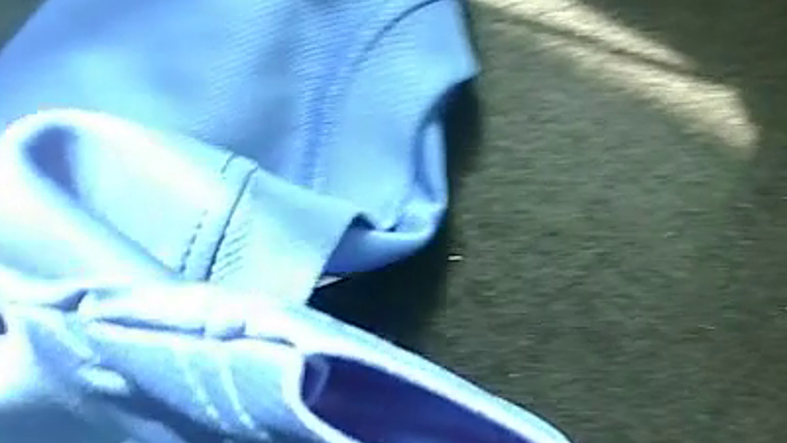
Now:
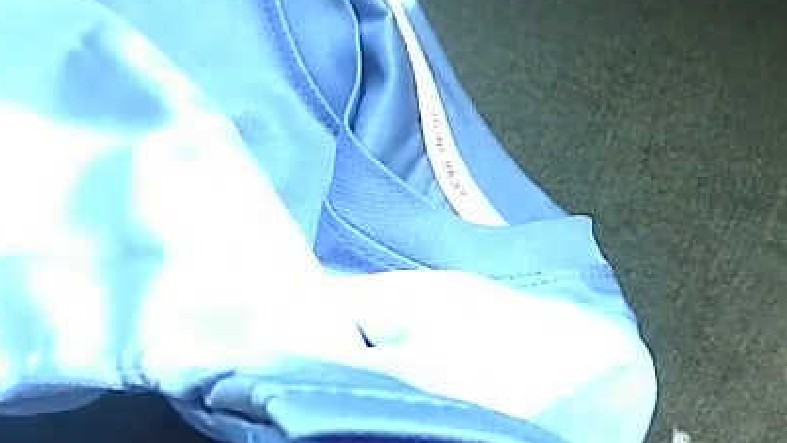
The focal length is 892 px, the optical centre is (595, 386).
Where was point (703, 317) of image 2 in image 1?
out of view
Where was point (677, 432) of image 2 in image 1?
out of view
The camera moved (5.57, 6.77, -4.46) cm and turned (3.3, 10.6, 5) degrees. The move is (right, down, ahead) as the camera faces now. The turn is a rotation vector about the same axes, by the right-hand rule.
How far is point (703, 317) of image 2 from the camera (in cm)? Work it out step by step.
Same point in image 1: out of view, so can't triangulate
Estimated depth ≈ 31.1 cm
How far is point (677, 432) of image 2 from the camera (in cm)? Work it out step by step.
Same point in image 1: out of view, so can't triangulate
Estimated depth ≈ 30.3 cm
